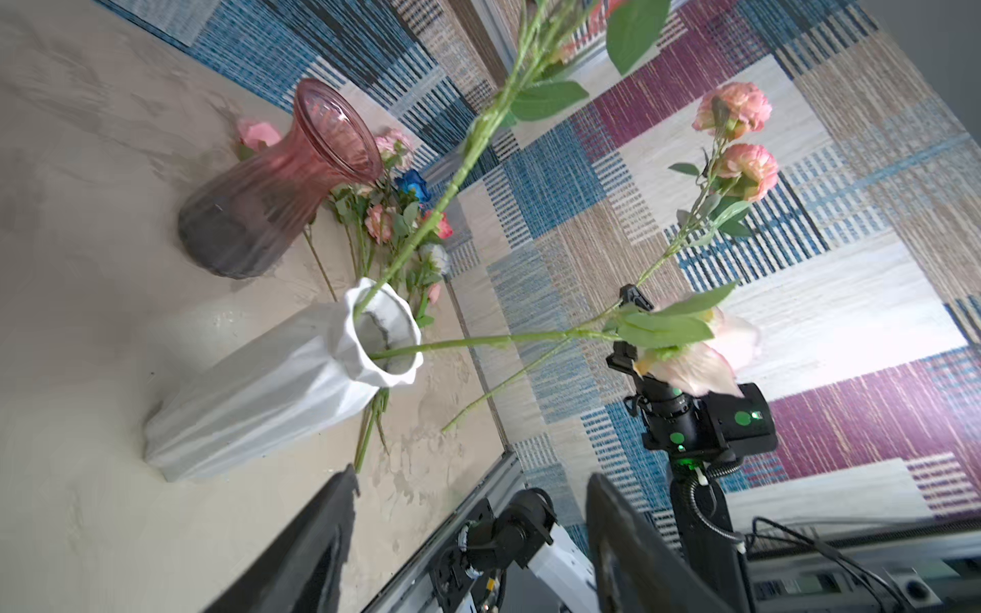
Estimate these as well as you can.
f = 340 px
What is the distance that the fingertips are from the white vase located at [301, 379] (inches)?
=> 6.2 in.
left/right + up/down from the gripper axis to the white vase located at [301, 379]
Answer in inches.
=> 4.1 in to the left, 2.0 in down.
